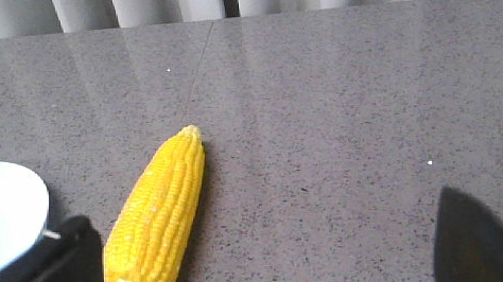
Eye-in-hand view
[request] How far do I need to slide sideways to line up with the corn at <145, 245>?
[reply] Left: 7.8 cm
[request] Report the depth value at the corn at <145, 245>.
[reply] Roughly 33.3 cm
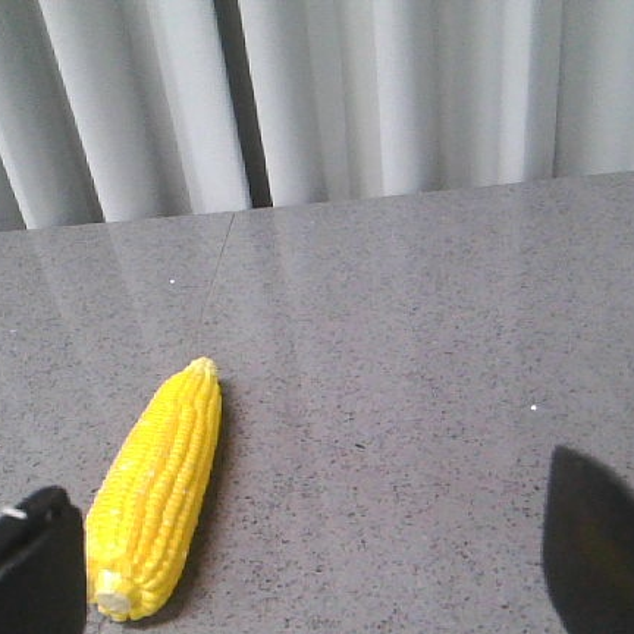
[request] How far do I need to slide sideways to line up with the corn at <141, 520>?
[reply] Left: 7.9 cm
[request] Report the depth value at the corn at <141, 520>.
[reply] Roughly 33.3 cm
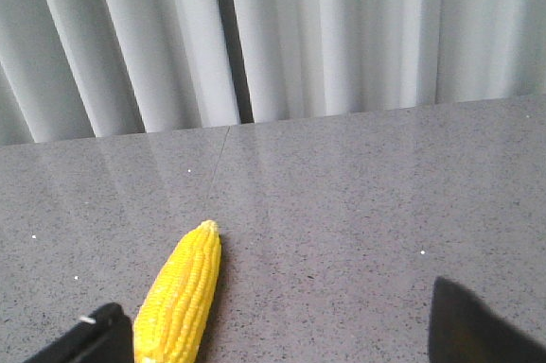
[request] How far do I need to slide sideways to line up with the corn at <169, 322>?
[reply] Left: 8.0 cm
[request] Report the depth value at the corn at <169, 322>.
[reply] Roughly 33.3 cm
